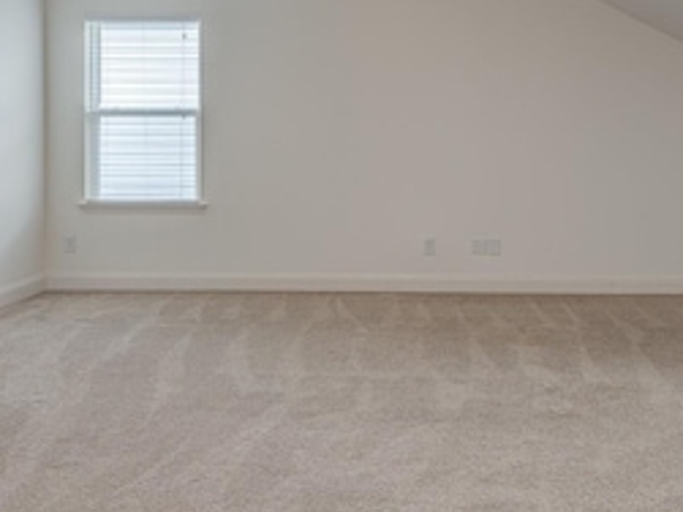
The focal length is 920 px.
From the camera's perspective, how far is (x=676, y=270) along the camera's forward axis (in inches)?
260

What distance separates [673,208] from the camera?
6572mm

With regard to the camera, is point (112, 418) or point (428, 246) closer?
point (112, 418)

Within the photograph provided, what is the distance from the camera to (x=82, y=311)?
6.26 metres

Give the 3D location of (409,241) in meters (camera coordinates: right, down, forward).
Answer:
(0.52, -0.12, 6.85)

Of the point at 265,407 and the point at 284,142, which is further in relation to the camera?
the point at 284,142

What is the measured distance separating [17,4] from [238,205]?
2.07 metres

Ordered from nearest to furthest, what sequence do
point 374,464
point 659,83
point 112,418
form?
point 374,464 → point 112,418 → point 659,83

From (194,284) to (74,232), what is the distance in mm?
975

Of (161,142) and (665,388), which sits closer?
(665,388)

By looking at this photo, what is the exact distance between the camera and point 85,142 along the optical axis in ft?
23.1

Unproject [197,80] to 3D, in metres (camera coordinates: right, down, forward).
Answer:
(-1.06, -1.32, 6.91)

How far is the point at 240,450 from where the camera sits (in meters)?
3.47

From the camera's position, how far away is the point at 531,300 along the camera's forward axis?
6.41 meters

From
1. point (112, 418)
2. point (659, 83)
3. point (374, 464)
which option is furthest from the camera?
point (659, 83)

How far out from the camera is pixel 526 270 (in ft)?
22.2

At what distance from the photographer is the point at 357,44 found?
672 centimetres

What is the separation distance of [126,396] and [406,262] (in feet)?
9.98

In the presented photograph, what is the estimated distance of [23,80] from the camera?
667 centimetres

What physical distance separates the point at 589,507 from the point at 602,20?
457 cm

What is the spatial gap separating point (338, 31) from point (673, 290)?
3117mm

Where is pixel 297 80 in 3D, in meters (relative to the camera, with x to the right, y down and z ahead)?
(-0.31, -1.31, 6.80)

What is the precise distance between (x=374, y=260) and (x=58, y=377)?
2.83 metres
